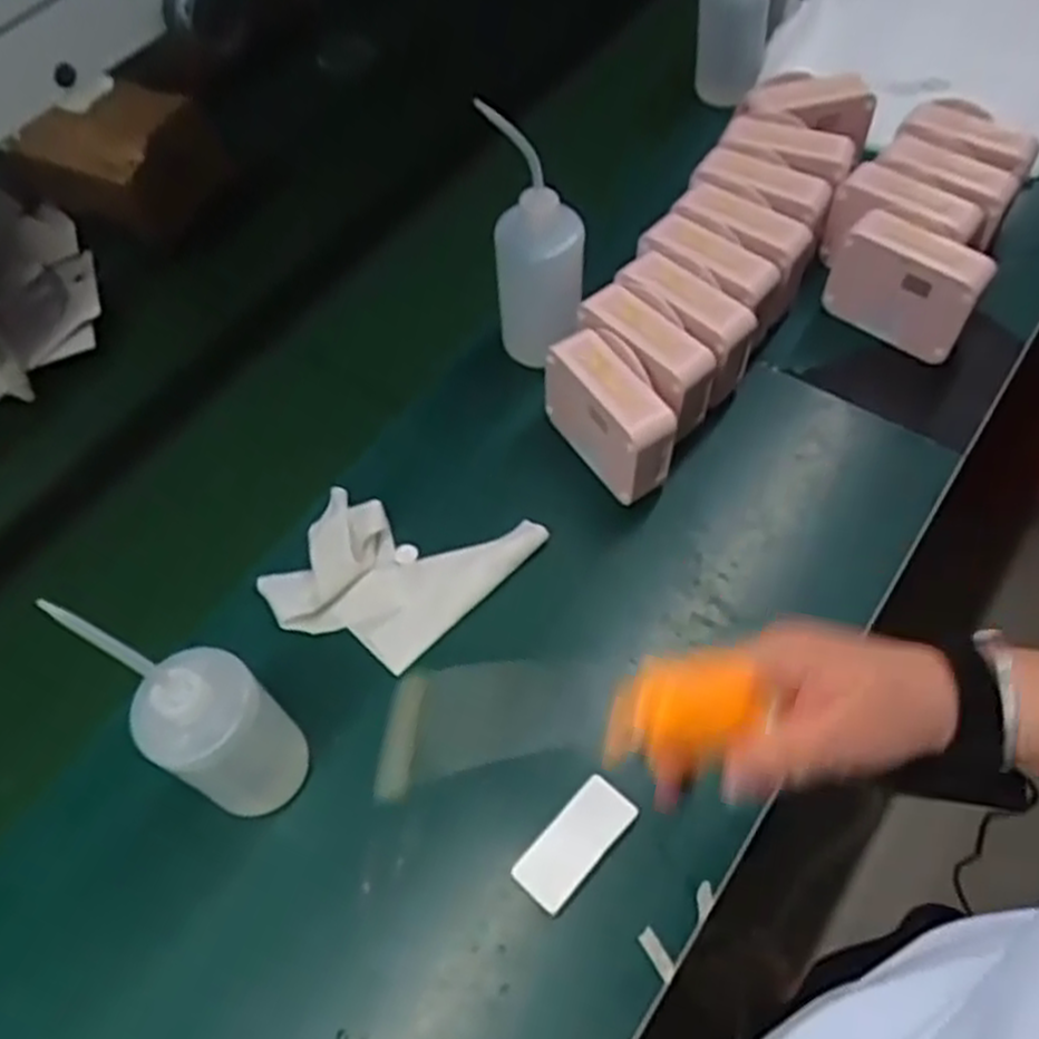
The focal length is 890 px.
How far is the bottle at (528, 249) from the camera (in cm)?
75.9
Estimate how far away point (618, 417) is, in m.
0.724
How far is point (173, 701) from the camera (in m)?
0.532
